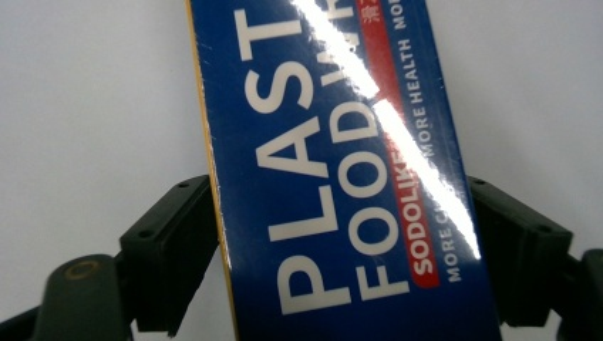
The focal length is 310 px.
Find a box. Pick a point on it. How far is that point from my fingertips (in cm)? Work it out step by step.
Where the fingertips would meet: at (325, 188), depth ≈ 11.2 cm
Box: at (353, 253), depth ≈ 5.9 cm
Forward = object depth - fingertip depth = 5.9 - 11.2 = -5.3 cm
Right of the fingertips ≈ 0.1 cm
Down from the fingertips ≈ 0.9 cm
Total distance = √(forward² + right² + down²) = √((-5.3)² + 0.1² + 0.9²) = 5.4 cm
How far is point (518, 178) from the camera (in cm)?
11.7
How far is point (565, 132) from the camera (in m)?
0.119
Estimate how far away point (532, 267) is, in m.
0.060
